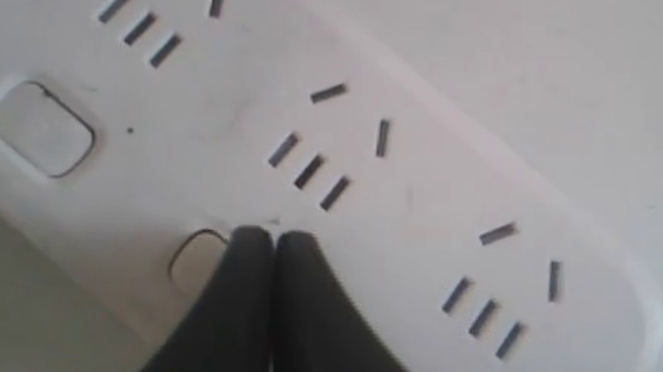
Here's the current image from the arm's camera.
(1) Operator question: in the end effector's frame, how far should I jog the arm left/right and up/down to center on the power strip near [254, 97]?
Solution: left by 0.004 m, up by 0.032 m
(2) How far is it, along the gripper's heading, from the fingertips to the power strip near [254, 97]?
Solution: around 0.022 m
